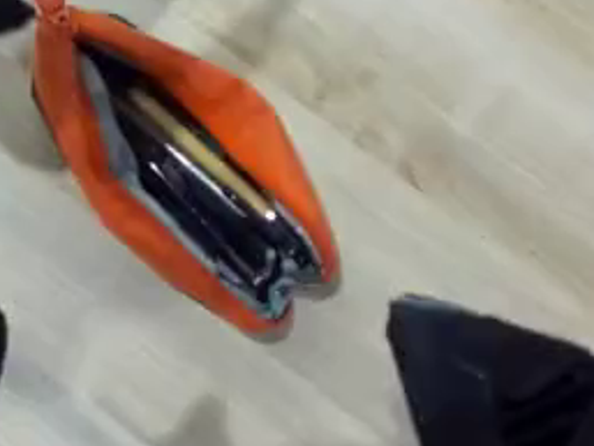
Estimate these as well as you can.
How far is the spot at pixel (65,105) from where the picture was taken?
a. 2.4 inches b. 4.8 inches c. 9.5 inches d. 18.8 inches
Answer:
d
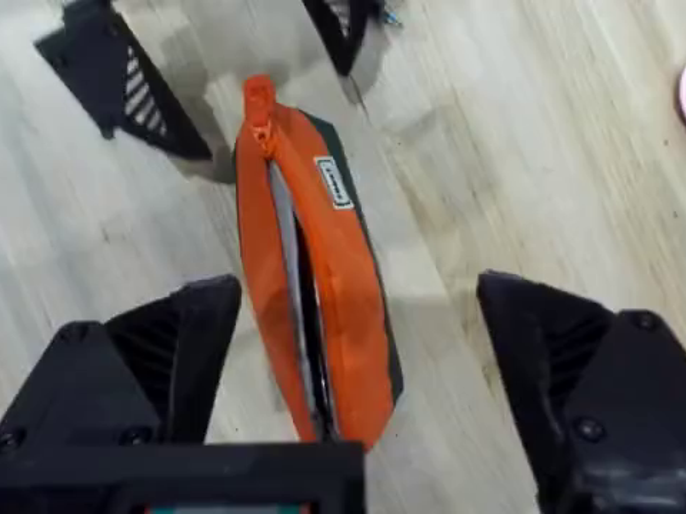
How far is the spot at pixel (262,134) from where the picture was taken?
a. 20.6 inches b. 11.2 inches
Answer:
b
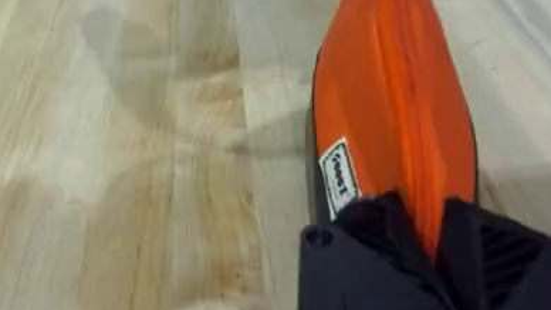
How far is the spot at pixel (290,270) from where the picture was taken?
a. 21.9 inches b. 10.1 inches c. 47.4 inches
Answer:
b
